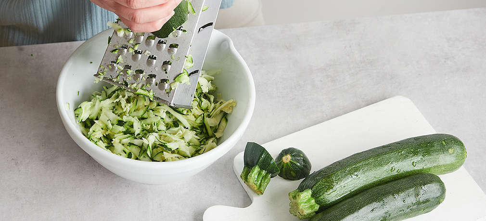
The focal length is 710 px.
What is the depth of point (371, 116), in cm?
96.4
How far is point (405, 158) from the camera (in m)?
0.846
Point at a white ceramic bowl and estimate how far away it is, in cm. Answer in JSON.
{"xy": [146, 170], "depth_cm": 77.9}
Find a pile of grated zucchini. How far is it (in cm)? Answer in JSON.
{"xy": [154, 123], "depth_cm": 84.0}
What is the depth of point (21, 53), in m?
0.972
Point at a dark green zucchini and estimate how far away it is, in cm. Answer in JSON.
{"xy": [376, 170], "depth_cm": 83.6}
